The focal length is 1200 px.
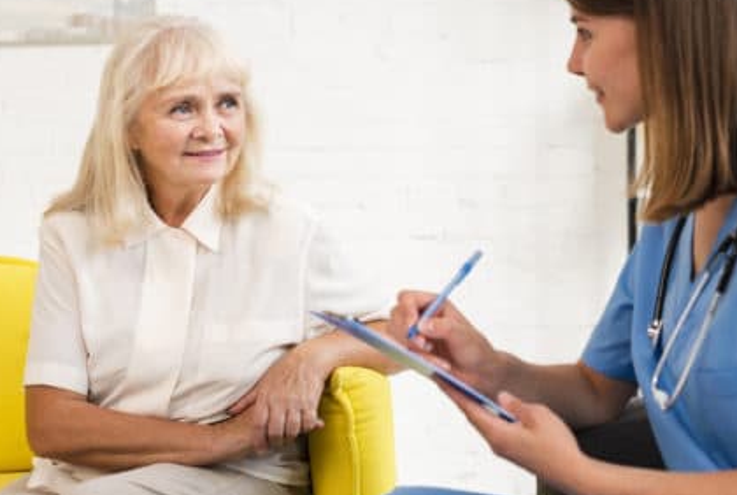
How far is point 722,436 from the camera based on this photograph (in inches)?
50.7

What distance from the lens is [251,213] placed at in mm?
1975

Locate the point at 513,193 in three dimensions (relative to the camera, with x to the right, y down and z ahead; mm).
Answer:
(363, -134, 2987)

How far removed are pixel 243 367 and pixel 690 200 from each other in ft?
2.82

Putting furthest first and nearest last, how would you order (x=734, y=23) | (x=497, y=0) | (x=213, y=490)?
(x=497, y=0), (x=213, y=490), (x=734, y=23)

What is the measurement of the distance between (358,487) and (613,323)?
0.47 meters

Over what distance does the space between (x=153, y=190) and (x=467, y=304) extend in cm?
122

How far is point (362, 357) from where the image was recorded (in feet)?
6.21

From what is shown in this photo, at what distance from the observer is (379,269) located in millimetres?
3009

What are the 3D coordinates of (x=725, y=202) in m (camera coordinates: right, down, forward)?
(0.40, -0.05, 1.34)

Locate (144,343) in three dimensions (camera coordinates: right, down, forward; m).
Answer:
(-0.35, 0.15, 1.89)

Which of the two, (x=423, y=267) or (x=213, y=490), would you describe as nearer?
(x=213, y=490)

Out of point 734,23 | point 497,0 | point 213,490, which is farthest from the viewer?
point 497,0

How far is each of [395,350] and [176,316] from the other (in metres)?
0.75

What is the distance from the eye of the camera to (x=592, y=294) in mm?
3005

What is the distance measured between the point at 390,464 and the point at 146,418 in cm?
38

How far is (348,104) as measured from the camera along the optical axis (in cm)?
298

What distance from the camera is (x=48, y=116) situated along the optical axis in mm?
2994

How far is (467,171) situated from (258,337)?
121 cm

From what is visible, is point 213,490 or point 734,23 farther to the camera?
point 213,490

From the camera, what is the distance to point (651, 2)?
1230 millimetres

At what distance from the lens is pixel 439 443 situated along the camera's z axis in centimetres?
306

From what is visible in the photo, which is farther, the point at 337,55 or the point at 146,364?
the point at 337,55
